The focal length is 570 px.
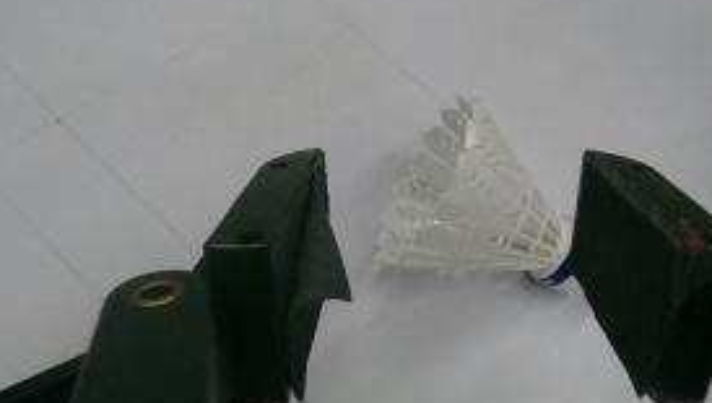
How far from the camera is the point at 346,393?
0.18 metres

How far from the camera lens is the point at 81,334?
18.0 cm

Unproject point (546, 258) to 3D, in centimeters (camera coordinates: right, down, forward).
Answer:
(6.5, 1.9, 18.5)

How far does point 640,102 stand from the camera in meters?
0.26

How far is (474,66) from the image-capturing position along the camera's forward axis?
260mm

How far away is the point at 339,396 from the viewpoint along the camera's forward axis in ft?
0.58

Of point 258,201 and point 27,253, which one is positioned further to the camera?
point 27,253

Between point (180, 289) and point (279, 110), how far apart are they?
0.16m

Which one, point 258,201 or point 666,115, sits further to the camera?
point 666,115

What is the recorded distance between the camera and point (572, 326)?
0.20 m

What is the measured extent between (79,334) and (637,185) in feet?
0.54

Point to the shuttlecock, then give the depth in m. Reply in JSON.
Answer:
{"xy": [471, 209], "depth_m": 0.163}

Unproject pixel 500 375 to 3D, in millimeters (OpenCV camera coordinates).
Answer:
(49, 60, 186)

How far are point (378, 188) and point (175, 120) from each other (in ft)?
0.26

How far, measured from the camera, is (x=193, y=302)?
0.08 metres

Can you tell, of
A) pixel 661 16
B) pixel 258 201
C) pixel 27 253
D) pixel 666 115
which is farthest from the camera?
pixel 661 16

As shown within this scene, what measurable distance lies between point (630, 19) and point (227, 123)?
0.716 ft

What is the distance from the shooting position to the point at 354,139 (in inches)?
9.07
